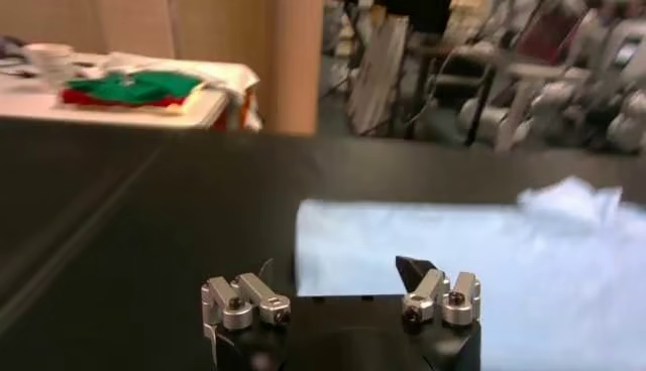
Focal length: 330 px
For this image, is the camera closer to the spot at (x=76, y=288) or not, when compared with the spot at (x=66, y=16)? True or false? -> True
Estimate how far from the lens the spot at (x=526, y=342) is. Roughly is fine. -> About 28 cm
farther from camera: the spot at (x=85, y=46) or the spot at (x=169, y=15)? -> The spot at (x=85, y=46)
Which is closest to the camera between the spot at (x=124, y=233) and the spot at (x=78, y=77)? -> The spot at (x=124, y=233)
